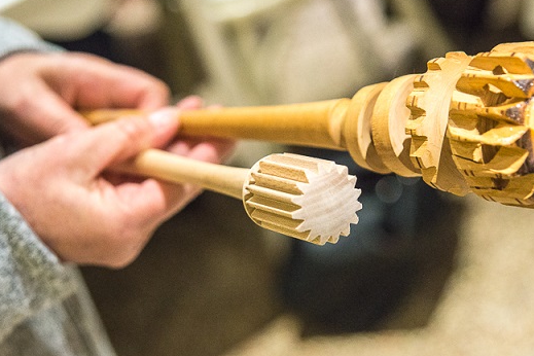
**Where along the depth axis is the small wooden whisk located at (271, 190), counting from the camera, in inches? No need to be exact. Answer in a sentence.**
The distance from the camera to the small wooden whisk located at (271, 190) is 19 in.

**Is the small wooden whisk located at (271, 190) small enough across to fit a 3 in opening? Answer yes or no.**
Yes.

